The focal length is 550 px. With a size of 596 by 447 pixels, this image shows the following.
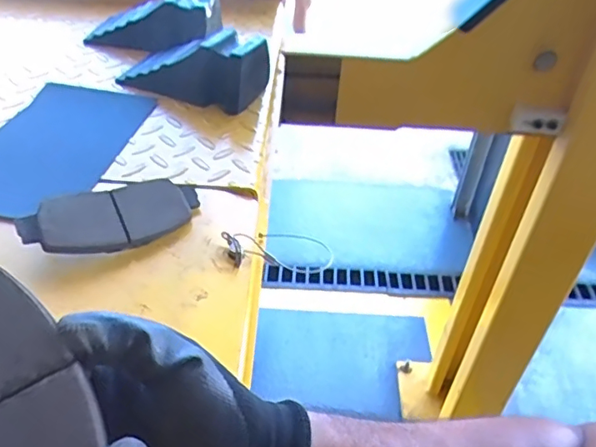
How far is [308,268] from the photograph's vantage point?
2.133 metres

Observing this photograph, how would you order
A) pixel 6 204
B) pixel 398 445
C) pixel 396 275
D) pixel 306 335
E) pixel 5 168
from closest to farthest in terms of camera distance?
pixel 398 445, pixel 6 204, pixel 5 168, pixel 306 335, pixel 396 275

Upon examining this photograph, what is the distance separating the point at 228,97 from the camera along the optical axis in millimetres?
636

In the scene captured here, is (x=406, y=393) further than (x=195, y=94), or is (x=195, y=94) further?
(x=406, y=393)

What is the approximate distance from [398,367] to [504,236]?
26.71 inches

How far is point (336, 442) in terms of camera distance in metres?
0.307

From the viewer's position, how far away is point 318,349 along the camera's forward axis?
1.862m

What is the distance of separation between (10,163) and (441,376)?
1405 mm

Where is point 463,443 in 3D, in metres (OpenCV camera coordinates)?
(0.101, 0.134, 0.336)

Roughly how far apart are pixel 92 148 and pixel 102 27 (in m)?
0.304

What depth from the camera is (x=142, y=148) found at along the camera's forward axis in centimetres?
57.2

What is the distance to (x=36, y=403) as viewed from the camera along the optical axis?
240mm

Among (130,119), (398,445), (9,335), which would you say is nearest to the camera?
(9,335)

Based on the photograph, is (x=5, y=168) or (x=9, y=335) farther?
(x=5, y=168)

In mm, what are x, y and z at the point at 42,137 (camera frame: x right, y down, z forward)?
(-272, -92, 585)

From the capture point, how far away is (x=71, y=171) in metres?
0.532

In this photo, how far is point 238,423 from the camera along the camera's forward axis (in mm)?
271

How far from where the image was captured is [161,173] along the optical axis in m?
0.542

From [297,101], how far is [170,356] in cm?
86.4

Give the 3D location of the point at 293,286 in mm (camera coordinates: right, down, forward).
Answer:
(-16, 242, 2110)

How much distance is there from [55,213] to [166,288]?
0.108m

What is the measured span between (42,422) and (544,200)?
1236 millimetres

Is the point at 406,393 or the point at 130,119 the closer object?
the point at 130,119
